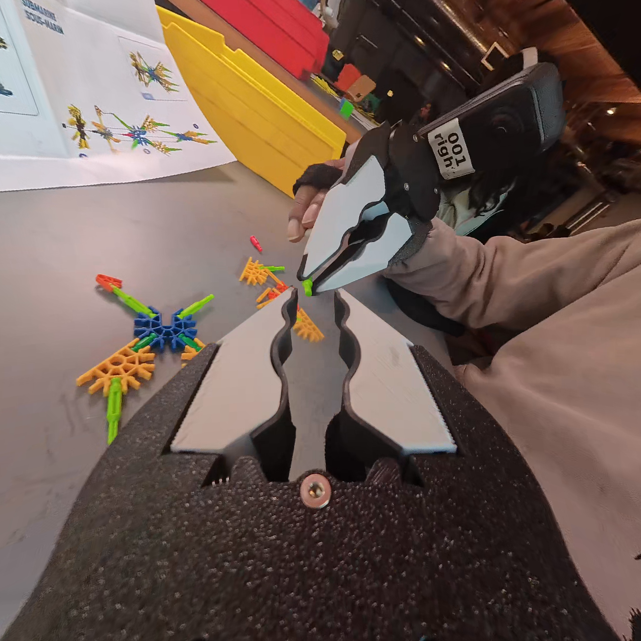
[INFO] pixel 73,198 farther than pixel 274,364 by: 12.9 centimetres
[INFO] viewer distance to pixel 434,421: 7.0 centimetres
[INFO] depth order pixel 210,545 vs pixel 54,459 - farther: pixel 54,459
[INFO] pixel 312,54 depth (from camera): 57.0 centimetres
